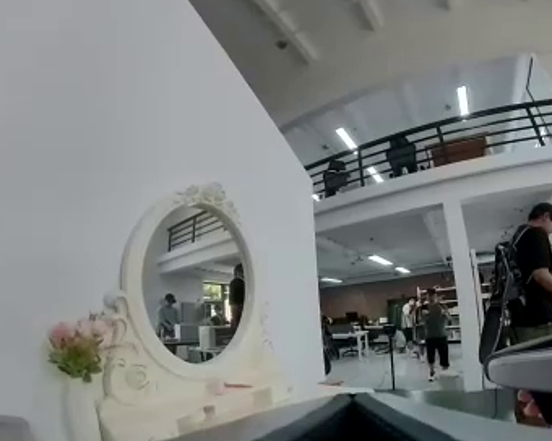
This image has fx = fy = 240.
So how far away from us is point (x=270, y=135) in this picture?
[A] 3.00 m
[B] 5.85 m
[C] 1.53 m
C
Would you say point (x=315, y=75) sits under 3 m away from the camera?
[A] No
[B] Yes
A
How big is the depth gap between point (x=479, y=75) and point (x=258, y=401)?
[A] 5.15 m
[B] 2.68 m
B
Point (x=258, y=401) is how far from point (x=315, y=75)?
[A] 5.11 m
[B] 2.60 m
A
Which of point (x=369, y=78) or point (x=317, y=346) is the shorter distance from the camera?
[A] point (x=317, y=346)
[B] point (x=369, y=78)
A
